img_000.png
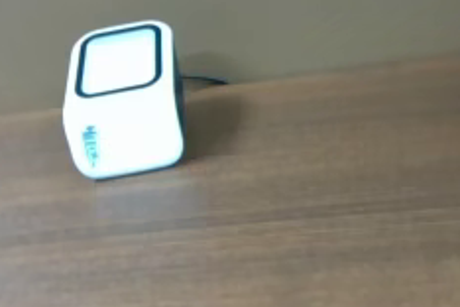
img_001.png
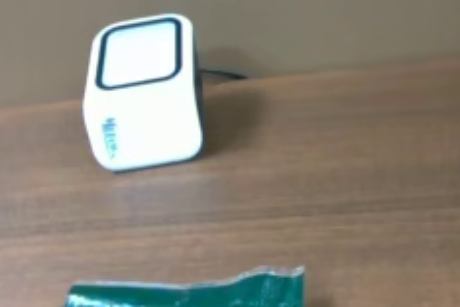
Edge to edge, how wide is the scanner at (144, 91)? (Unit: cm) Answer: I'd say 9.6 cm.
